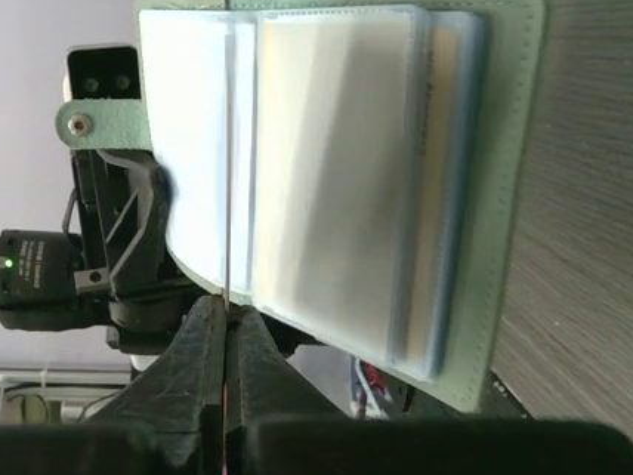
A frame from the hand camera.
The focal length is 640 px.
Judging by depth only, is the spot at (33, 415) nearer to the viewer than the spot at (80, 141)?
Answer: no
Which one is closer to the lens, the spot at (627, 200) or the spot at (539, 191), in this image?
Answer: the spot at (627, 200)
Need depth of the spot at (147, 286) from the camera. In inches, please.
Answer: 11.7 inches
Any idea how far the spot at (147, 286) is from the spot at (80, 141), in inches?
Answer: 2.9 inches
